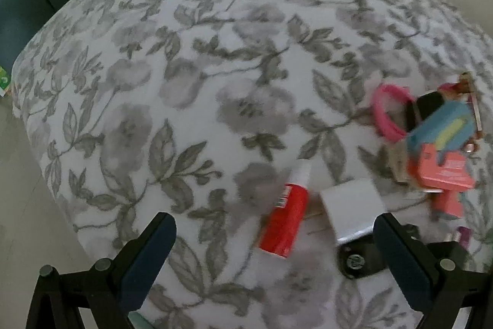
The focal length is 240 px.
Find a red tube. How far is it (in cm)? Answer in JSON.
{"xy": [277, 241], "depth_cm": 14.9}
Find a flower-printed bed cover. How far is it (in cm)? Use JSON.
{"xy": [228, 53], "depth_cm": 22.9}
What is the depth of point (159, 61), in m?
0.224
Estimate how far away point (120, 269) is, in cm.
6.0
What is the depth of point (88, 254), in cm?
15.1
